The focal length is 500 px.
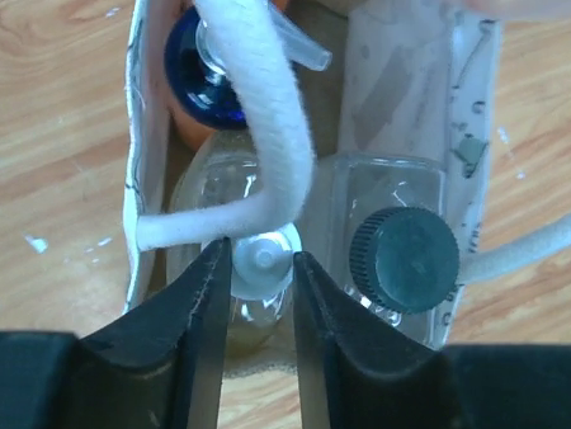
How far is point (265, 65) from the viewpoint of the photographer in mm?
86

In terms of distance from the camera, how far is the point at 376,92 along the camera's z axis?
0.286 m

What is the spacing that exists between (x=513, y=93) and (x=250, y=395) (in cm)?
28.6

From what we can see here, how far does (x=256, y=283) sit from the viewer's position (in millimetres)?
155

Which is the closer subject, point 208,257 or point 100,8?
point 208,257

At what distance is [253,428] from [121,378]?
31.8 centimetres

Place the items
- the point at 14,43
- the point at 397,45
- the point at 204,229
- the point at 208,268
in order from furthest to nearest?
1. the point at 14,43
2. the point at 397,45
3. the point at 204,229
4. the point at 208,268

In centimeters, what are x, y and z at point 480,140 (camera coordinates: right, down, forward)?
(7.8, -3.0, 20.0)

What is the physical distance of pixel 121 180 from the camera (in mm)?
321

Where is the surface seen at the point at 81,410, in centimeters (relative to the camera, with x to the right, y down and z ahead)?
(-1.8, 1.7, 4.3)

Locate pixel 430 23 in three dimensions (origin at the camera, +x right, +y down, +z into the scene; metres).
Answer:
(0.067, -0.089, 0.229)

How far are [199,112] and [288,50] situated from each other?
53 millimetres

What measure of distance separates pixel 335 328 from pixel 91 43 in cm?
29.8

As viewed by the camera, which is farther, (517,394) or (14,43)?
(14,43)

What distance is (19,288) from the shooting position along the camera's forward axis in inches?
12.20

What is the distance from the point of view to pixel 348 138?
32.0cm

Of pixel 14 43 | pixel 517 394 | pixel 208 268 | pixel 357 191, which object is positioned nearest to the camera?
pixel 517 394

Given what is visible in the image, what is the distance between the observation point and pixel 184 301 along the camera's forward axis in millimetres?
98

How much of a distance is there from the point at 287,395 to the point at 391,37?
237mm

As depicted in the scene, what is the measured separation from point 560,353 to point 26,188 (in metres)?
0.333

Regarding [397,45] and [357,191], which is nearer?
[357,191]

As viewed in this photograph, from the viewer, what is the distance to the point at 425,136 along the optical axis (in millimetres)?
226

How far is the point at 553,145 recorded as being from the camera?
373 mm
